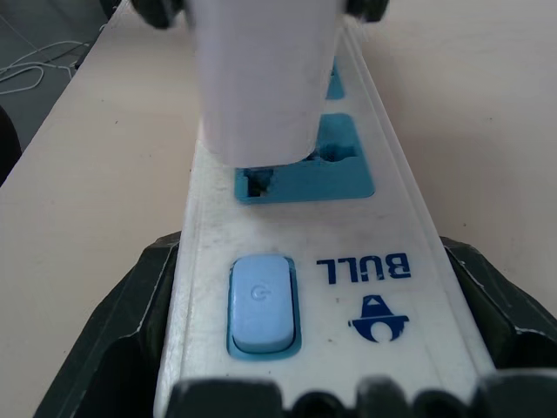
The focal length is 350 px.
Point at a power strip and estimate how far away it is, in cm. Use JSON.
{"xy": [365, 252], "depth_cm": 7.2}
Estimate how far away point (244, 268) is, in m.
0.069
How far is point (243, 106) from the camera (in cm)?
6.8
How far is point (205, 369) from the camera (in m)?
0.060
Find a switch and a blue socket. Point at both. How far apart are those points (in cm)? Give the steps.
Switch: at (259, 303), depth: about 6.5 cm
Blue socket: at (335, 170), depth: about 8.5 cm
Difference across the image: about 3.3 cm
Depth difference = 8.5 - 6.5 = 2.0 cm
Distance = sqrt(difference across the image^2 + depth difference^2) = sqrt(3.3^2 + 2.0^2) = 3.9 cm
